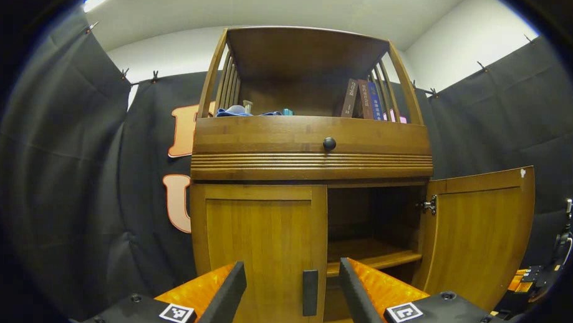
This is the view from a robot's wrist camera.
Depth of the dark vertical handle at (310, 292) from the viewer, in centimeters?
approx. 31.8cm
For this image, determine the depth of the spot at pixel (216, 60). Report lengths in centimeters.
approx. 48.7cm
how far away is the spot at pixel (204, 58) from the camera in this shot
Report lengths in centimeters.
approx. 114.2cm
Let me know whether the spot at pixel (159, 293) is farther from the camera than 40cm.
yes
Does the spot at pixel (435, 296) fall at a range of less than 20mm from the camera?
no
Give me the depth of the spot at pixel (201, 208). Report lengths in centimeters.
approx. 35.0cm
